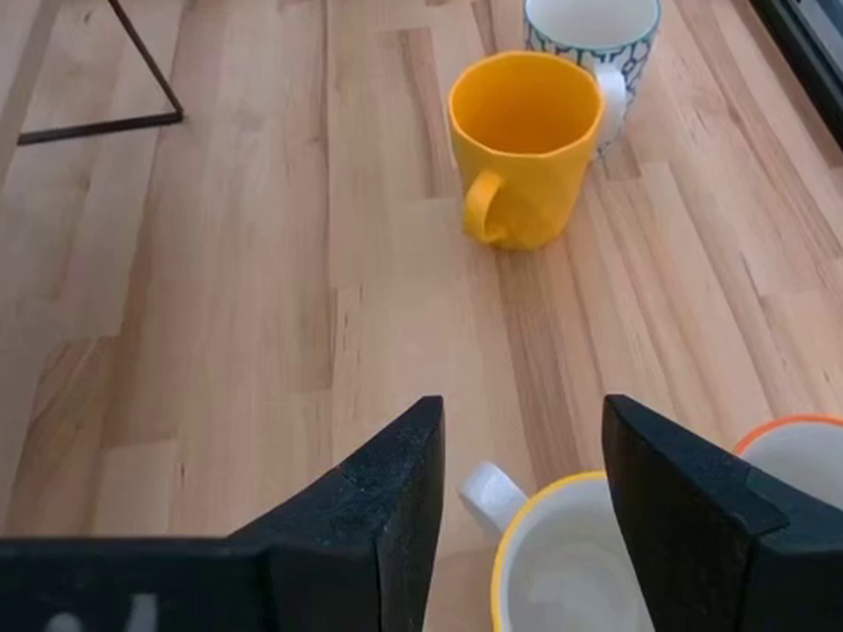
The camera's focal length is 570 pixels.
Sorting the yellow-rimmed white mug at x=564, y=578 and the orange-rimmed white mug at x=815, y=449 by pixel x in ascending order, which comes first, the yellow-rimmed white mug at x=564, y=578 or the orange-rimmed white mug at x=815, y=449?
the yellow-rimmed white mug
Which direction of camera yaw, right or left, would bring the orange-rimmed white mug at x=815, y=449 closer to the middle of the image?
right
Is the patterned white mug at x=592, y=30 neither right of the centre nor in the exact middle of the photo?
no
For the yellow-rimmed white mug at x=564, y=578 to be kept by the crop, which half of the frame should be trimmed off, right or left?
left
